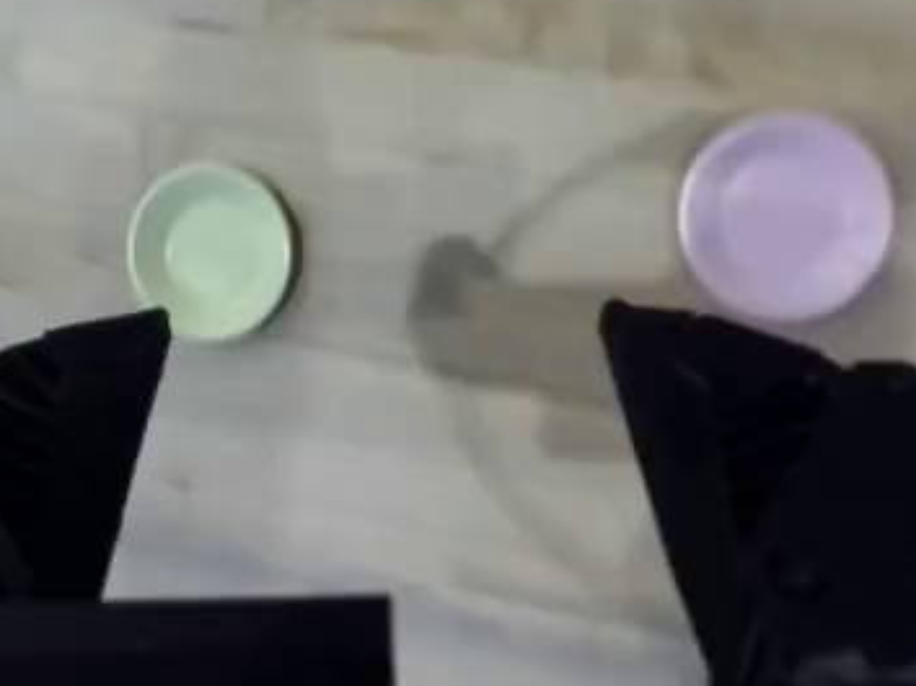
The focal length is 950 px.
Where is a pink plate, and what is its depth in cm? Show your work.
Pixel: (787, 213)
Edge pixels: (786, 112), (786, 322)
Span in pixels = 322 - 112 = 210 px
Real span ≈ 8.3 cm
Depth = focal length · real span / span in pixels = 950 · 8.3 / 210 = 37.5 cm
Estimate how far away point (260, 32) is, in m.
0.429
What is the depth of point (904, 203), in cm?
37.4
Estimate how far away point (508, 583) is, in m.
0.416
